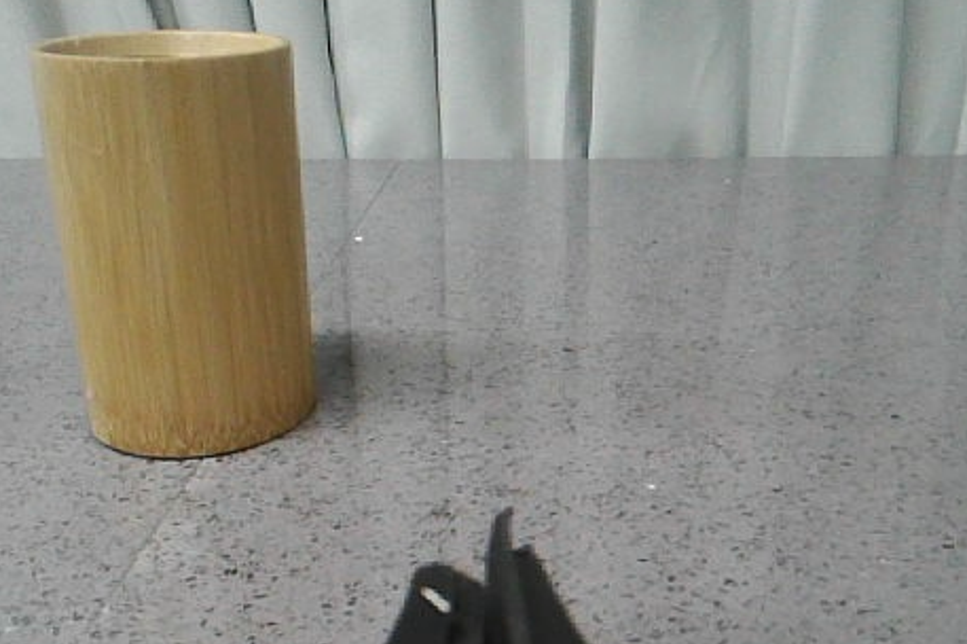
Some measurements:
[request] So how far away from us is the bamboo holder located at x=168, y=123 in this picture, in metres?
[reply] 0.308 metres
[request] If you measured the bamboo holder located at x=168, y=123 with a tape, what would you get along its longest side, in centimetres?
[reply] 15.0 centimetres
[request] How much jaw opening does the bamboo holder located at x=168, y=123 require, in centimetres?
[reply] 7.5 centimetres
